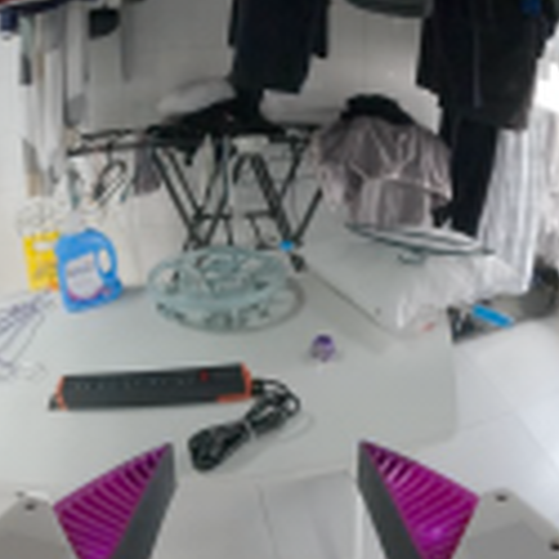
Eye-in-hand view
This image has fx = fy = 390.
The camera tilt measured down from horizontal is 27 degrees.
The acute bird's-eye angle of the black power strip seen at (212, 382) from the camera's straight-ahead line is 76 degrees.
